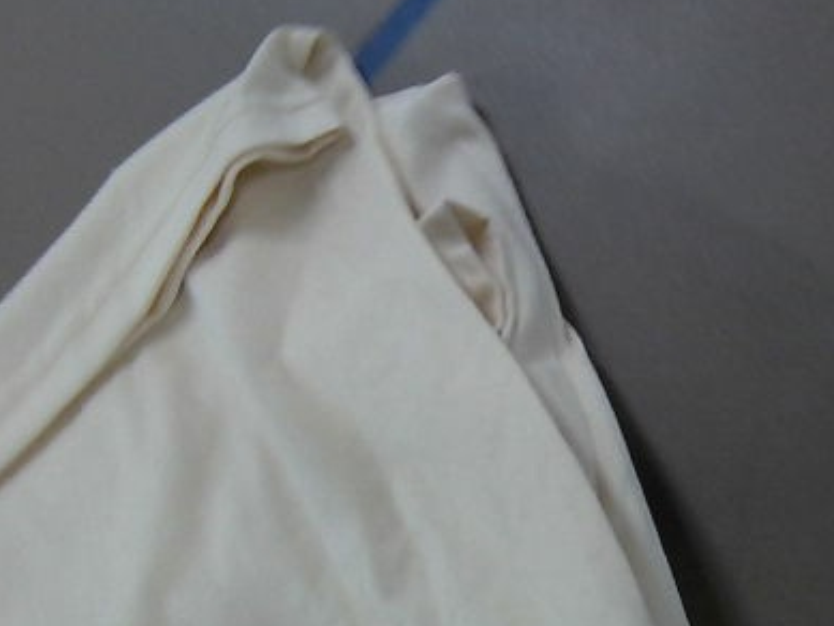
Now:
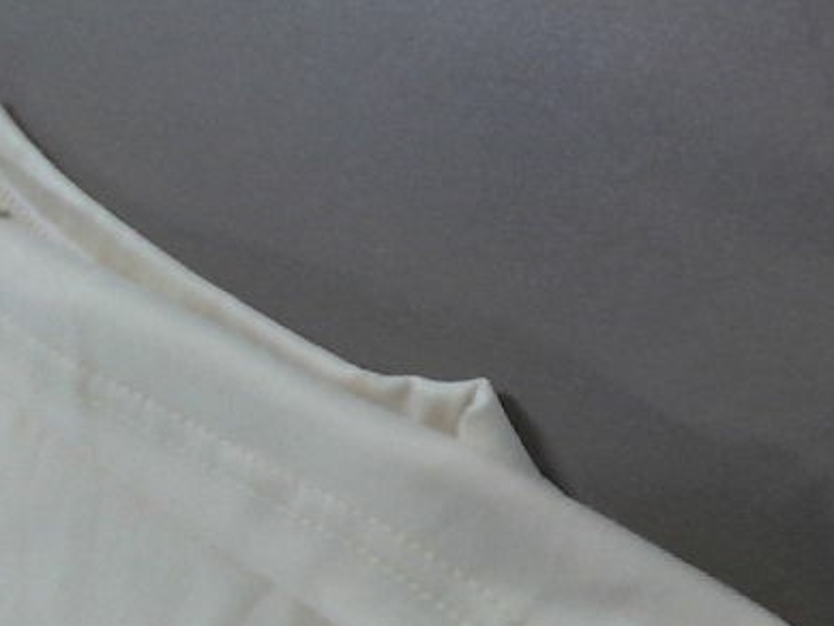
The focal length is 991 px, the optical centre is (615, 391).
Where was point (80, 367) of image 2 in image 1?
out of view
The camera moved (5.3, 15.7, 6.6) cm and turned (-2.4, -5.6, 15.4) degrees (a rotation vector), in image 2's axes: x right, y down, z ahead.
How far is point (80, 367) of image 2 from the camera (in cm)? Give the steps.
In image 1: out of view, so can't triangulate
Depth ~ 20.7 cm
